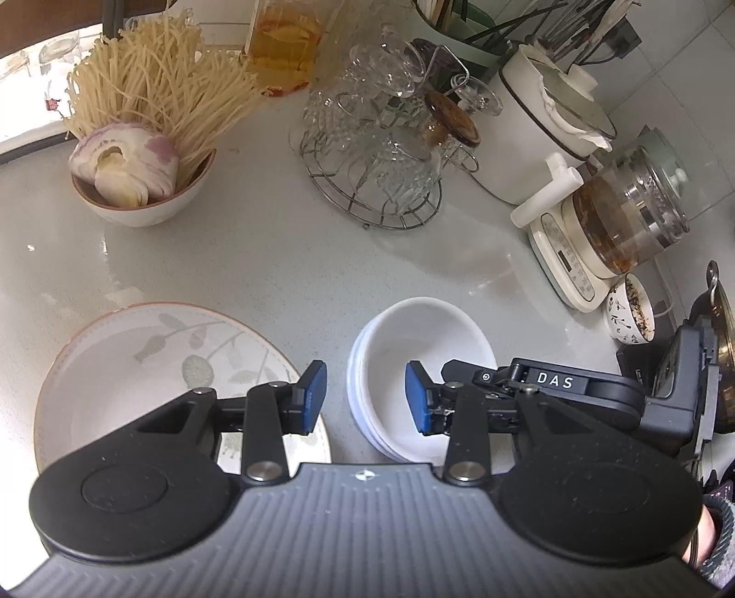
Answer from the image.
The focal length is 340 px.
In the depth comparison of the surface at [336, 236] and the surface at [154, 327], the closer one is the surface at [154, 327].
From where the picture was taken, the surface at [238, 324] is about 0.197m away.
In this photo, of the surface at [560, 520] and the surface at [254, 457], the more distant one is the surface at [254, 457].
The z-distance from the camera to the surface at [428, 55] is 0.290m.
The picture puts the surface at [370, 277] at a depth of 0.314m.
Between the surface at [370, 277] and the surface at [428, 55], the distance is 0.236m.
